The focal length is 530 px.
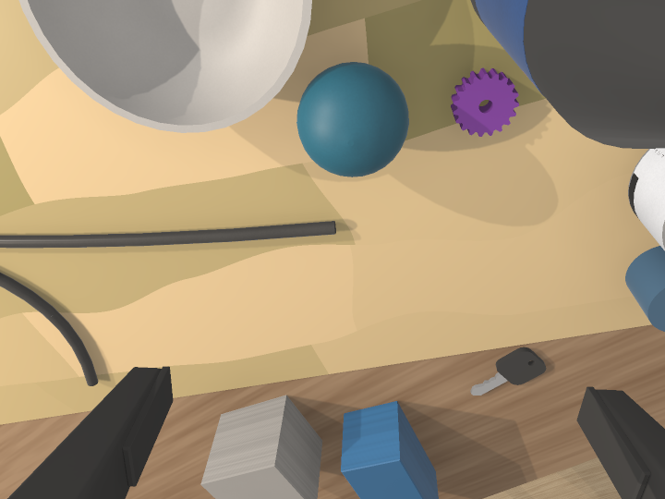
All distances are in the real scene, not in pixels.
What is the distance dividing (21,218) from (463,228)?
21.8 cm

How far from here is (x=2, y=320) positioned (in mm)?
304

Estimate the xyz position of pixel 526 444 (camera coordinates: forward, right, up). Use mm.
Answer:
(339, 125, -125)

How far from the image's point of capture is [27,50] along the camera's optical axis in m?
0.216

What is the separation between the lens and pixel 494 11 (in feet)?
0.488

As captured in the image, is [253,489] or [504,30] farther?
[253,489]

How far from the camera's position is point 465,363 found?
30.2cm

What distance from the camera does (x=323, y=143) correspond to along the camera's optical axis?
0.614 ft

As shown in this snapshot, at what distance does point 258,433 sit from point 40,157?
7.47 inches

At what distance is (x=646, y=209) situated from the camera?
0.213 m

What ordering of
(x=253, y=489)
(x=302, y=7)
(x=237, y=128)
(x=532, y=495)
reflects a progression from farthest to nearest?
(x=532, y=495)
(x=253, y=489)
(x=237, y=128)
(x=302, y=7)

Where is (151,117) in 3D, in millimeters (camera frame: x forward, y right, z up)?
(198, -68, 50)

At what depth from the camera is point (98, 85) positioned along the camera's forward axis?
19.5 cm

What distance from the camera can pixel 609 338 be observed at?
0.285 metres

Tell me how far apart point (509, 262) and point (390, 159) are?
3.93 inches

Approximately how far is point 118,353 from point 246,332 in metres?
0.082

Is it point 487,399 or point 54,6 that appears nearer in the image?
point 54,6
